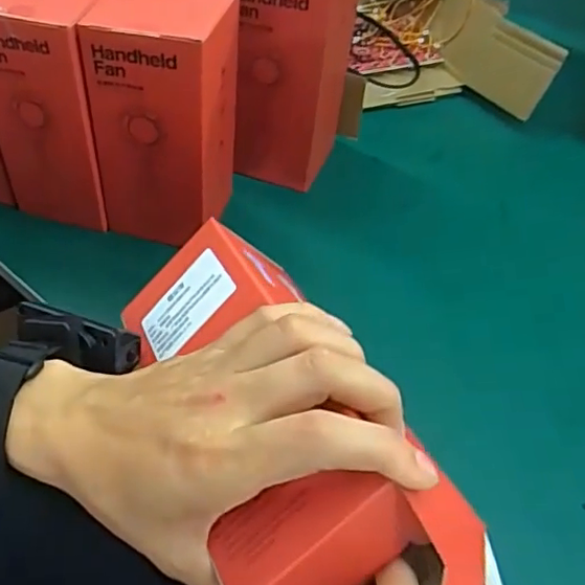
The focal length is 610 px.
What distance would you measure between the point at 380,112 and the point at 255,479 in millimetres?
460

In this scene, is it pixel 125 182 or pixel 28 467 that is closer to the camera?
pixel 28 467

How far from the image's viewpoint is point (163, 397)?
0.259 metres

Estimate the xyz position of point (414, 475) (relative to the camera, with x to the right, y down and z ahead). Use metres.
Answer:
(0.037, 0.060, 0.231)

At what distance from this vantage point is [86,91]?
376 millimetres

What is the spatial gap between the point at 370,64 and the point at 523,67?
0.454ft

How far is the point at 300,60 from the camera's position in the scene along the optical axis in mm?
442

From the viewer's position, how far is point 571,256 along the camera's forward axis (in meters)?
0.521

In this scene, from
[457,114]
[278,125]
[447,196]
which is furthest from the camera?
[457,114]

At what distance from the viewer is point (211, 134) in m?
0.402

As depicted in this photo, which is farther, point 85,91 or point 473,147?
point 473,147

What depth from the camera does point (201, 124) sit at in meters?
0.383

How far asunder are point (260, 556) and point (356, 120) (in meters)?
0.398

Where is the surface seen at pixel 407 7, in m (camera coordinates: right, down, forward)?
(0.116, -0.307, 0.672)

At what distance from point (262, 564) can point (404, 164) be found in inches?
15.30

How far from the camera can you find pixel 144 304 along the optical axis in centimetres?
35.5

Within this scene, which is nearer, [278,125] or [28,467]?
[28,467]

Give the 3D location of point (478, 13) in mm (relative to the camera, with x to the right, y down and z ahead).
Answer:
(170, -271, 619)

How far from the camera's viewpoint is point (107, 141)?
0.411m

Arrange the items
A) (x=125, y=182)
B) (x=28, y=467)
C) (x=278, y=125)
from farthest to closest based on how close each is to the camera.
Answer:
(x=278, y=125), (x=125, y=182), (x=28, y=467)

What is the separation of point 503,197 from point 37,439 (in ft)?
1.378

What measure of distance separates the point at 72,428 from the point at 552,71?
490 millimetres

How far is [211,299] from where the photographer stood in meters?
0.327
